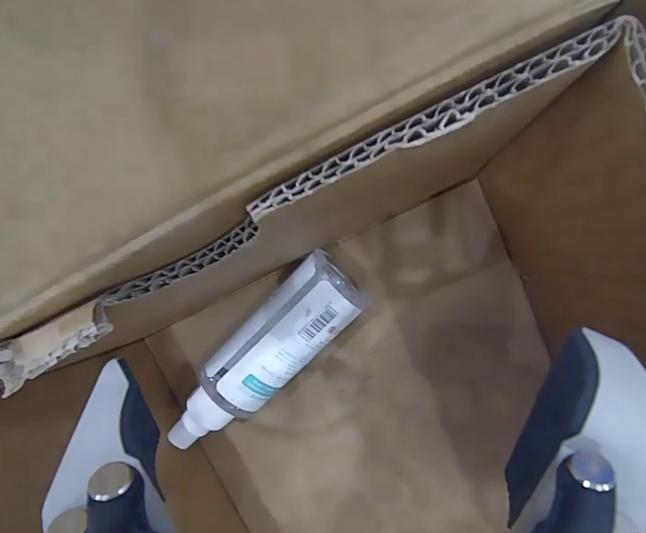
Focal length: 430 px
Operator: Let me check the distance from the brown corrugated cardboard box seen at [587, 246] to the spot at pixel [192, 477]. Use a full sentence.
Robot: The vector from the brown corrugated cardboard box seen at [587, 246] to the spot at pixel [192, 477] has a length of 0.234 m.
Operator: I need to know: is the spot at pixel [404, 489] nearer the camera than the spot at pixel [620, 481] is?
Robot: nope
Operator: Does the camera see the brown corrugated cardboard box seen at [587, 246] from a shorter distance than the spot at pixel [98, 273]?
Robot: nope
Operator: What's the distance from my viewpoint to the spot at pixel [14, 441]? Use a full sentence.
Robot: Along the camera's viewing axis, the spot at pixel [14, 441] is 0.168 m out.
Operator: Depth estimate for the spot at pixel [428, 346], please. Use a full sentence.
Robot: From the viewpoint of this photo, the spot at pixel [428, 346] is 0.242 m away.
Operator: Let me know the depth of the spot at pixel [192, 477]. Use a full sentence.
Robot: From where the picture was taken, the spot at pixel [192, 477] is about 0.244 m away.
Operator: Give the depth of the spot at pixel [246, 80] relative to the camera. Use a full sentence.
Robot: The photo places the spot at pixel [246, 80] at a depth of 0.082 m.
